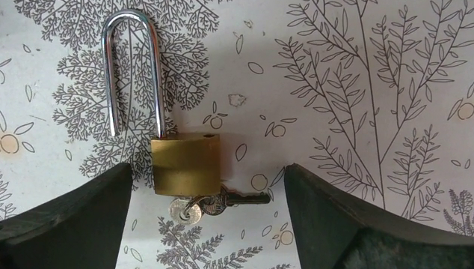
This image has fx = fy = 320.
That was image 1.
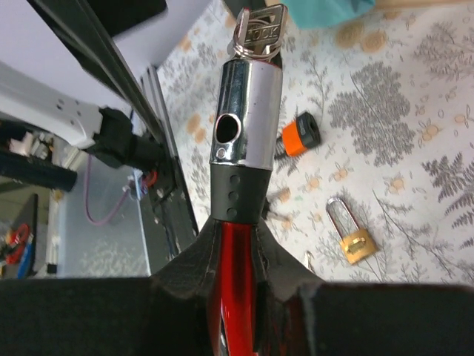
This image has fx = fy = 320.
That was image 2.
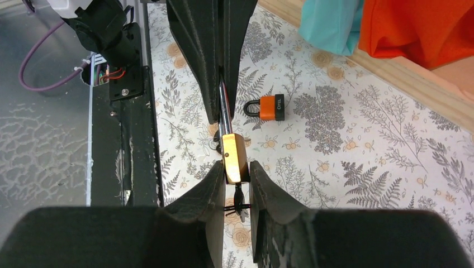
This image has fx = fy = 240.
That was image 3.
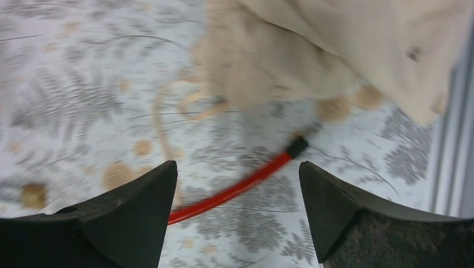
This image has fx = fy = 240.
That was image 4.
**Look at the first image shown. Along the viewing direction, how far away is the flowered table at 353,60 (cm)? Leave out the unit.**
14.2

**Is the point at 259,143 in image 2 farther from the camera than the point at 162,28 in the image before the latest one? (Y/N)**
N.

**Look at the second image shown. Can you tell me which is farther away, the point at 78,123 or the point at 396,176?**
point at 78,123

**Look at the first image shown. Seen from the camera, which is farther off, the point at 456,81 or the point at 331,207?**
point at 456,81

